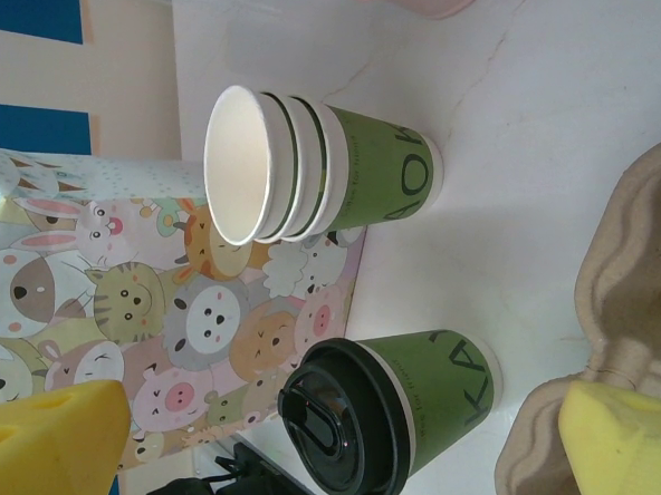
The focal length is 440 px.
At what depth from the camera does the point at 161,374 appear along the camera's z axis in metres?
0.29

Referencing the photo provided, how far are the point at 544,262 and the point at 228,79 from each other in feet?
1.55

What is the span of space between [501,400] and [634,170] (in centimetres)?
17.4

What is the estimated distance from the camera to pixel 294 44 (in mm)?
445

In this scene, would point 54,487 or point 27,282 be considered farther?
point 27,282

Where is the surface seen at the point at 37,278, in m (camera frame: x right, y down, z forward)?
(-0.156, 0.016, 0.234)

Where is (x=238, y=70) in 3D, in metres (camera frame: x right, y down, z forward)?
(-0.115, -0.222, 0.549)

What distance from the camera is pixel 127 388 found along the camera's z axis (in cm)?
27.8

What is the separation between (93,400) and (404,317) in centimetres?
28.3

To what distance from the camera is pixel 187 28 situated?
68.2 centimetres

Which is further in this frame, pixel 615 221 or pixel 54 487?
pixel 615 221

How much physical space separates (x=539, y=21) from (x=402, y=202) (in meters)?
0.13

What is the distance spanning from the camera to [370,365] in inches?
8.62

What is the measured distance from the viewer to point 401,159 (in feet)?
0.89

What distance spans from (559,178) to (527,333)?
9.4 centimetres

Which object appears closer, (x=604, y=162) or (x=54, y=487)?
(x=54, y=487)

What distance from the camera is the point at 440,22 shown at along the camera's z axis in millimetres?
298

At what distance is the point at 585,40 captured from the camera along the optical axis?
22.5cm

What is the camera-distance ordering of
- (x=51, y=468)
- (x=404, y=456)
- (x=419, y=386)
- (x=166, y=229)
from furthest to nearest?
1. (x=166, y=229)
2. (x=419, y=386)
3. (x=404, y=456)
4. (x=51, y=468)

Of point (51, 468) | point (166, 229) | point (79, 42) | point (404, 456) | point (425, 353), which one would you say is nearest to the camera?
point (51, 468)

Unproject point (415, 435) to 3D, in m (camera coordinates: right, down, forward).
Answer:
(0.042, 0.092, 0.213)

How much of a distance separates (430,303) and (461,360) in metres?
0.07

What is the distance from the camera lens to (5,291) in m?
0.23
